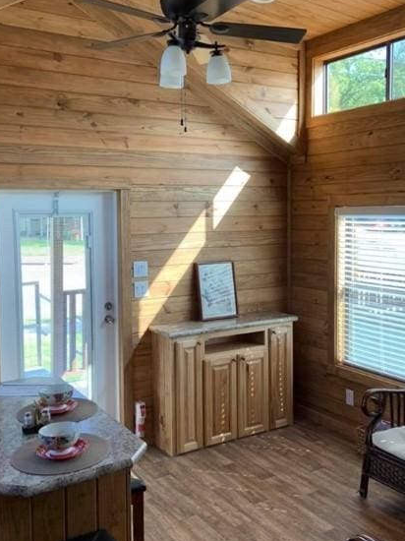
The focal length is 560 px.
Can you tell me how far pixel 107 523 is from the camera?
2145 mm

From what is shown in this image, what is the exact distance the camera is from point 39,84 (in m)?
3.80

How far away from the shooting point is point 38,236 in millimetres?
3966

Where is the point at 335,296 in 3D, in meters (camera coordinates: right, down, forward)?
(1.09, 0.21, 4.64)

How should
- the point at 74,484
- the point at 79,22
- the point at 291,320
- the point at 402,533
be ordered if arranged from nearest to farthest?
the point at 74,484 < the point at 402,533 < the point at 79,22 < the point at 291,320

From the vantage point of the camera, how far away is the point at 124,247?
4217 mm

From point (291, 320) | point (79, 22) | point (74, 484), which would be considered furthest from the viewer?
point (291, 320)

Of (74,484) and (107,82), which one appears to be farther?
(107,82)

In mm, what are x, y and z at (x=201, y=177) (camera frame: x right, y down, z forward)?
(-13, -756, 4552)

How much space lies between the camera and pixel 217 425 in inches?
173

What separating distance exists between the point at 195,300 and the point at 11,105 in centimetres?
202

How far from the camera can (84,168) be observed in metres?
4.01

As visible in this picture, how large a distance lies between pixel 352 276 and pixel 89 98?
244 centimetres

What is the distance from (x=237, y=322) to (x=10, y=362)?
5.74ft

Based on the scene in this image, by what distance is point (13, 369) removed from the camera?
155 inches

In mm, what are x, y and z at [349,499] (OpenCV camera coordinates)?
(932, 1449, 3626)

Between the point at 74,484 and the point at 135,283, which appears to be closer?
the point at 74,484

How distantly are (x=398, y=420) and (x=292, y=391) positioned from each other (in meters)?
1.05

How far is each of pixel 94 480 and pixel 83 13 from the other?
3.12 meters

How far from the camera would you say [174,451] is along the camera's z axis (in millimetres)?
4226

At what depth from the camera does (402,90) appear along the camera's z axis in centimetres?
400

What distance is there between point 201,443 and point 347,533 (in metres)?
1.38

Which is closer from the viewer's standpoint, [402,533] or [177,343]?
[402,533]
